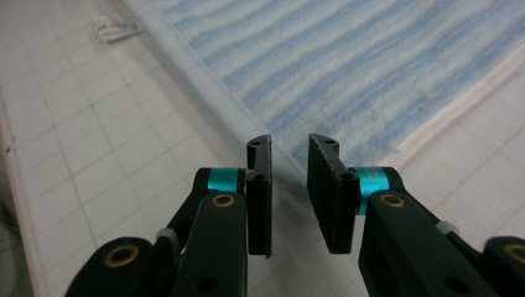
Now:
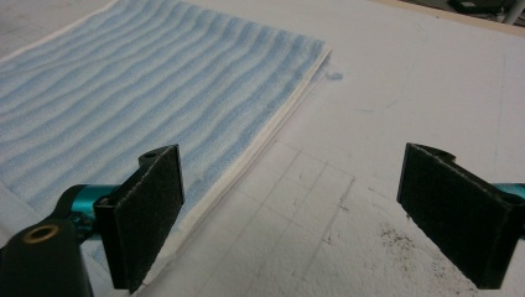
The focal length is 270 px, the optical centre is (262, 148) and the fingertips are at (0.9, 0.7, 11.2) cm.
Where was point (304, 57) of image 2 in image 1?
out of view
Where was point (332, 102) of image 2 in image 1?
out of view
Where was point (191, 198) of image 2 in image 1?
[410, 119]
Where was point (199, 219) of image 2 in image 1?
[422, 145]
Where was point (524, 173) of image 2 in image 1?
out of view
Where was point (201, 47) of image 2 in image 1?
out of view
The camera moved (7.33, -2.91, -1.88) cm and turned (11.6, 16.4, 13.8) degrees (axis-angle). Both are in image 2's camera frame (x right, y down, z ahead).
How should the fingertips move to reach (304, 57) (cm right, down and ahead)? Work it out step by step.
Match in image 1: out of view, so can't triangulate
Estimated depth: about 25.6 cm
Right of the camera = (x - centre x) * depth / focal length = (304 - 262) * 25.6 / 270 = 4.0 cm
Down from the camera = (y - centre y) * depth / focal length = (57 - 148) * 25.6 / 270 = -8.6 cm
Offset = (right, down, depth) - fingertips = (4.0, -8.6, 25.6) - (0.9, 0.7, 11.2) = (3.1, -9.3, 14.4) cm
Between the fingers? no
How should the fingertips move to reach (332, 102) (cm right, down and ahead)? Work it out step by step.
Match in image 1: out of view, so can't triangulate
Estimated depth: about 21.7 cm
Right of the camera = (x - centre x) * depth / focal length = (332 - 262) * 21.7 / 270 = 5.6 cm
Down from the camera = (y - centre y) * depth / focal length = (102 - 148) * 21.7 / 270 = -3.7 cm
Offset = (right, down, depth) - fingertips = (5.6, -3.7, 21.7) - (0.9, 0.7, 11.2) = (4.7, -4.4, 10.5) cm
Between the fingers? no
